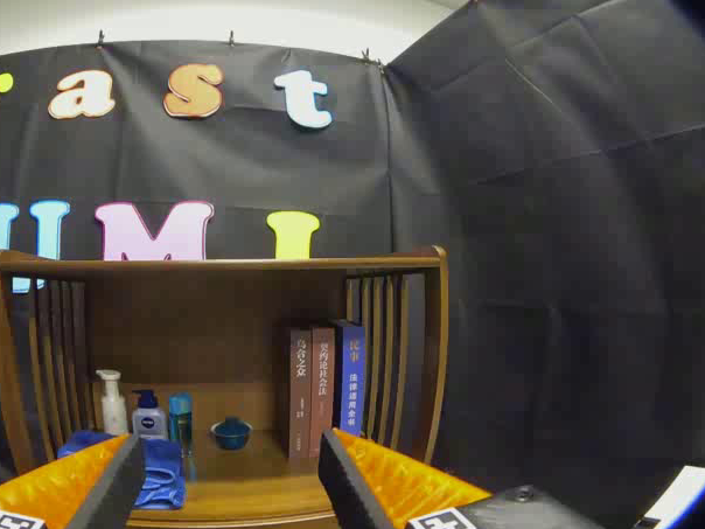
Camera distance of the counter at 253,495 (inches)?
about 17.6 in
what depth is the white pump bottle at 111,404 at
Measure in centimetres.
about 49.7 cm
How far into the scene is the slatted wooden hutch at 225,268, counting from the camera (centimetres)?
about 39.5 cm
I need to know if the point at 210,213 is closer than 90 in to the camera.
yes
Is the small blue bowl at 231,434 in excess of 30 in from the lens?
no
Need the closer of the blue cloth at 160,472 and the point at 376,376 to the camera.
the blue cloth at 160,472
